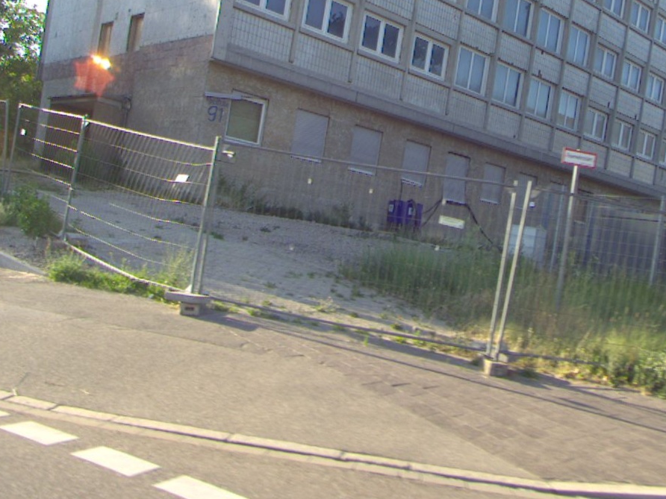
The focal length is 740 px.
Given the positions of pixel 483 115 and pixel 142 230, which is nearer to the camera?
pixel 142 230

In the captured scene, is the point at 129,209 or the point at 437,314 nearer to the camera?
the point at 437,314

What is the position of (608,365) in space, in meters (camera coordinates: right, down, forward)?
(3.16, 1.28, 8.32)

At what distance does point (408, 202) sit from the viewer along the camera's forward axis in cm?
2502

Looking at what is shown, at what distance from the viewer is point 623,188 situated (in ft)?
109

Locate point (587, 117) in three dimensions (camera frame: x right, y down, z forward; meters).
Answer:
(11.17, -5.57, 31.59)

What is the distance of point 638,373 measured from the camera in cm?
812

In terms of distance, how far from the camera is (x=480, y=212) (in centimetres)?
2796

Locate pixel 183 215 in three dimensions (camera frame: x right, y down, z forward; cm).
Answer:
(-356, -81, 1791)

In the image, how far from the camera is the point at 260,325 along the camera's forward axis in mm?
8530

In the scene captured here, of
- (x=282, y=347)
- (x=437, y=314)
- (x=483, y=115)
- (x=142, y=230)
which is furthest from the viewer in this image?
(x=483, y=115)

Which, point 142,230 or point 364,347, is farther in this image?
point 142,230

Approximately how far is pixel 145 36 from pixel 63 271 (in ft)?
51.2

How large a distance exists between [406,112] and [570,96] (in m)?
10.4

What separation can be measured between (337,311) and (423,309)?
1.49m

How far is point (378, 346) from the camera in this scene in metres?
8.29

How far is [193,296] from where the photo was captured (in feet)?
28.1

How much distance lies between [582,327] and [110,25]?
22.6 meters

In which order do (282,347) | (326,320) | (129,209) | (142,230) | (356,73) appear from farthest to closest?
(356,73)
(129,209)
(142,230)
(326,320)
(282,347)

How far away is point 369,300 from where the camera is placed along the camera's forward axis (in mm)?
11194

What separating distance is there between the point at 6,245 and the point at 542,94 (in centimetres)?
2591

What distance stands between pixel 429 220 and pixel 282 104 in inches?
287

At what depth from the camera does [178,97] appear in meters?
21.5
